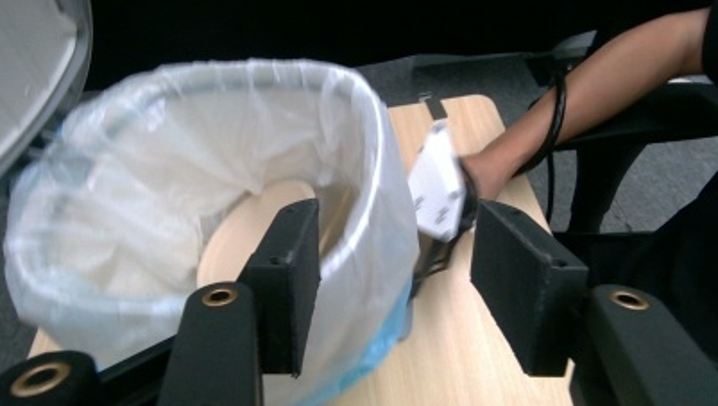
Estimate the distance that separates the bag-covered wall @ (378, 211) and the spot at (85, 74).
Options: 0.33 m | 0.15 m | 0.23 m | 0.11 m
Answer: 0.23 m
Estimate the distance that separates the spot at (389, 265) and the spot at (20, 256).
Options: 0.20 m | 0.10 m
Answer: 0.20 m
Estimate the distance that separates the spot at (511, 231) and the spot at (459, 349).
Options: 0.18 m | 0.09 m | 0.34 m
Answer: 0.34 m
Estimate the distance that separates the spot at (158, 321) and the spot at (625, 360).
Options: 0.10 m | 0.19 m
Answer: 0.19 m
